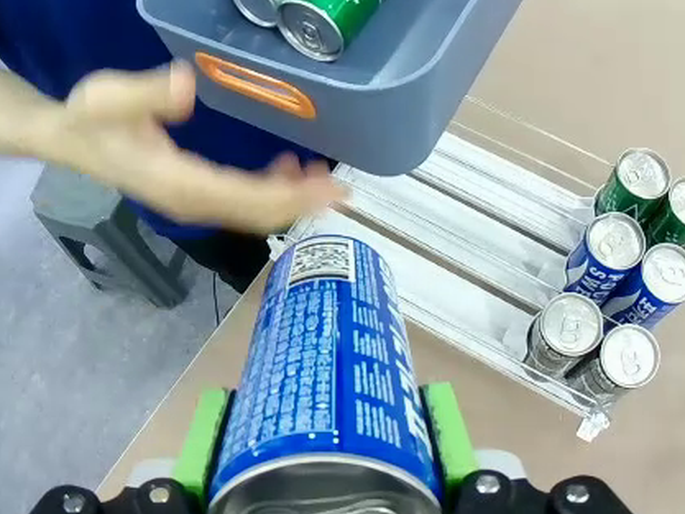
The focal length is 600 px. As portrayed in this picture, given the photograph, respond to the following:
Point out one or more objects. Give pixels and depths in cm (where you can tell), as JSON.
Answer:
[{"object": "blue-and-white beverage can", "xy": [324, 385], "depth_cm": 12.3}, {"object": "bin", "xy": [459, 81]}]

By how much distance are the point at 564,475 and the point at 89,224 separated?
110.0 cm

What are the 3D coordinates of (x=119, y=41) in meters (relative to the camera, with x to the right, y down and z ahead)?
(-0.191, -0.183, 0.459)

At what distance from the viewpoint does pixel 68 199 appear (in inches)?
50.03

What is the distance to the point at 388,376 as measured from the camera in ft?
0.434

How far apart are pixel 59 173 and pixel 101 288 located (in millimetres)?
452

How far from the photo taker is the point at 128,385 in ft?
4.962

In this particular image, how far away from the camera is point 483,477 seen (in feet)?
0.351

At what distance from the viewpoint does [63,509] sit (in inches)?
3.72

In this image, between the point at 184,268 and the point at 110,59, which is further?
the point at 184,268

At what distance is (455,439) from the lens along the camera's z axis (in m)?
0.126

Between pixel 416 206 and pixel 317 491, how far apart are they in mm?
544

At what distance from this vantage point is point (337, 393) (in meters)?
0.120

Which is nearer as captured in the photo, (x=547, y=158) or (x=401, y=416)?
(x=401, y=416)

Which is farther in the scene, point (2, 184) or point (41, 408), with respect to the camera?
point (2, 184)

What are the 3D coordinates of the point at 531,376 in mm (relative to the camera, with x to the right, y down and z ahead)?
(180, 115, 539)

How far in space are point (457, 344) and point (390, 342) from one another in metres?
0.436

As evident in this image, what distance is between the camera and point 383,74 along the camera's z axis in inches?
15.51
